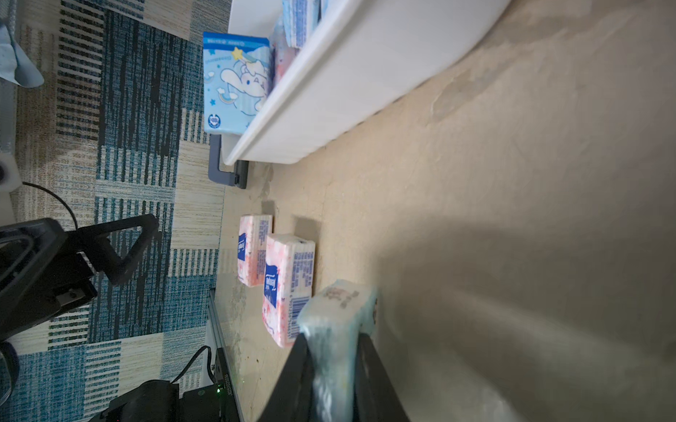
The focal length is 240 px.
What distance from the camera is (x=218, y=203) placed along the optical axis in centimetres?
65.3

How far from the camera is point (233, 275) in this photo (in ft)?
1.49

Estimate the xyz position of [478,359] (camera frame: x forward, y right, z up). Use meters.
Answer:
(0.094, 0.053, -0.053)

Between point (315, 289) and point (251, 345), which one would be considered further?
point (251, 345)

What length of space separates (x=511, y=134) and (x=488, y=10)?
1.64 inches

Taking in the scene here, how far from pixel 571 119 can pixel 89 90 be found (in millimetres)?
739

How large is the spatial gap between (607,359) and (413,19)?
0.11 metres

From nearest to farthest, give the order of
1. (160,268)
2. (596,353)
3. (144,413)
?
1. (596,353)
2. (144,413)
3. (160,268)

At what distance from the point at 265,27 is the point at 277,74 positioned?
91 mm

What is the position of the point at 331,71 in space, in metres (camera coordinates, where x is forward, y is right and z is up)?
(0.098, -0.003, 0.052)

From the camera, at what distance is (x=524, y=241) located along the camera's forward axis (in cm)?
8.5

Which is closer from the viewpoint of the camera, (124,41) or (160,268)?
(124,41)

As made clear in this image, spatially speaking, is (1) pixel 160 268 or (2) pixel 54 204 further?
(1) pixel 160 268

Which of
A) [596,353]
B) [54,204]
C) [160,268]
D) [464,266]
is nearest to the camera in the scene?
[596,353]

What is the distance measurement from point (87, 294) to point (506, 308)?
35.3 cm

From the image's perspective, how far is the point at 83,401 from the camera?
56.8 cm

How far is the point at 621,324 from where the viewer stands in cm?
6.6

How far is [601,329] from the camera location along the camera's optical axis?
69 mm

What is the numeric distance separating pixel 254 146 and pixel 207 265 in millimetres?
603

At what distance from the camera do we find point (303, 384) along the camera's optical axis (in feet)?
0.25

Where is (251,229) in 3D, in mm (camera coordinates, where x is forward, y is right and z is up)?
(273, -97, -20)

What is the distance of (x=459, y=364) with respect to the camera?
10.0 centimetres

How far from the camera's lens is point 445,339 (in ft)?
0.34
